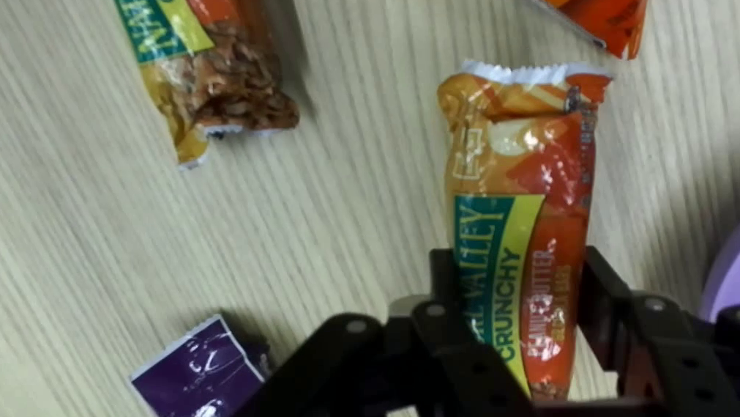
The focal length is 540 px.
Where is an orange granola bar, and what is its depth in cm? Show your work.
Pixel: (510, 165)
Endpoints: (450, 216), (586, 234)
Span in the image = √((586 - 450)² + (234 - 216)²) = 137 px
True span ≈ 3.9 cm
Depth = focal length · true span / span in the image = 540 · 3.9 / 137 = 15.4 cm
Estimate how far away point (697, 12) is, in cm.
18.0
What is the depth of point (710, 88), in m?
0.187
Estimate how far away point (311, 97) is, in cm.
19.3
